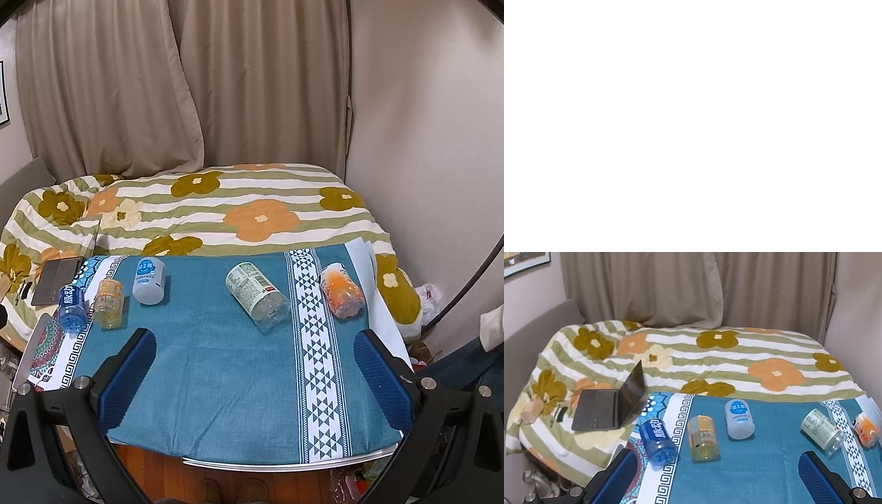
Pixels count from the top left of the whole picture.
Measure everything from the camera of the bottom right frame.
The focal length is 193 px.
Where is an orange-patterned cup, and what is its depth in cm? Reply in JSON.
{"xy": [866, 430], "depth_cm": 38.1}
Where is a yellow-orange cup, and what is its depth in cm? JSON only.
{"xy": [703, 443], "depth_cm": 35.7}
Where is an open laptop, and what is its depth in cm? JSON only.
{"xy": [611, 402], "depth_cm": 79.4}
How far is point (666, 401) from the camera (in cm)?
52.1
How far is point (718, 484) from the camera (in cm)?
35.0
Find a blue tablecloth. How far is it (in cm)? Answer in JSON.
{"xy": [745, 486], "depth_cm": 34.5}
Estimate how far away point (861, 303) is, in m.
0.89
